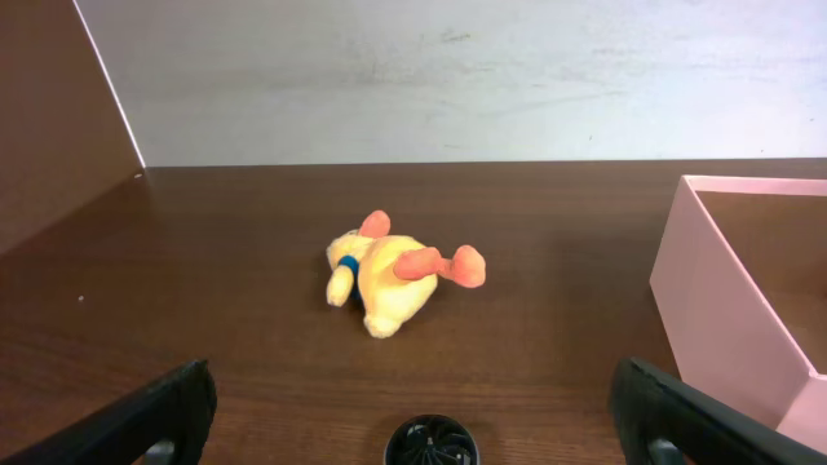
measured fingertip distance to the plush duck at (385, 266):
22.5 cm
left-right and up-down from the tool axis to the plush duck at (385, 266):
left 2.2 cm and down 9.1 cm
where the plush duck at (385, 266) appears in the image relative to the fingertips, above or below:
above
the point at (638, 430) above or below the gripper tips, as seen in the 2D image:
below
